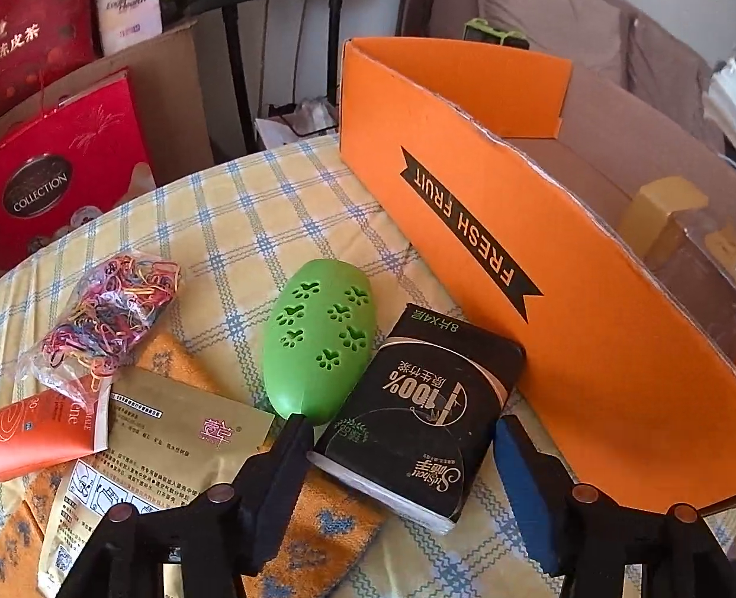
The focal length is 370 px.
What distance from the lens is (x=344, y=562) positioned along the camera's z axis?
92 mm

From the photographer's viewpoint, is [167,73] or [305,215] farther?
[167,73]

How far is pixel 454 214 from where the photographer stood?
146 mm

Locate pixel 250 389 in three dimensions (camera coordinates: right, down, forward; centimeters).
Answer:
(-5.0, 3.7, 14.6)

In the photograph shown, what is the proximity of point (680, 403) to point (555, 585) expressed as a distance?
8.7cm

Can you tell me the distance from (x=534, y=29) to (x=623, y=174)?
0.605m

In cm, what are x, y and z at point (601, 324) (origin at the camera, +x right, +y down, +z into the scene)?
(6.6, 0.6, 8.9)

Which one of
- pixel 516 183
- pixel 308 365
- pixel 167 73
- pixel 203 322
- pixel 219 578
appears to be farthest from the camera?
pixel 167 73

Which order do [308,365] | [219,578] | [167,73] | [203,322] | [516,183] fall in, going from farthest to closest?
[167,73], [203,322], [308,365], [516,183], [219,578]

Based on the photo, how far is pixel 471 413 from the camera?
0.364 ft

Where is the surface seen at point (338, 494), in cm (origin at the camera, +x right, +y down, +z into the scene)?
(-1.1, 6.3, 10.8)

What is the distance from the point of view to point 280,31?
0.675 meters

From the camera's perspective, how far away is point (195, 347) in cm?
15.8

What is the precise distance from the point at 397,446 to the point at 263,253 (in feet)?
0.438

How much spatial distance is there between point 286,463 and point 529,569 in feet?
0.327

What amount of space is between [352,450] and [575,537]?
0.069 metres

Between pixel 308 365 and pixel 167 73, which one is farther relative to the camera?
pixel 167 73

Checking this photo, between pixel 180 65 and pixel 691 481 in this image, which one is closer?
pixel 691 481

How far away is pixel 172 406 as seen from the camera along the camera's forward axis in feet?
0.415

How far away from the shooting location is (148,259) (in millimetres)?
162

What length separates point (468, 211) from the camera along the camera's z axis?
0.446 feet

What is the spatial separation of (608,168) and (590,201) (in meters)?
0.072

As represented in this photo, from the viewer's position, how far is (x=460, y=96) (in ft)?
0.841
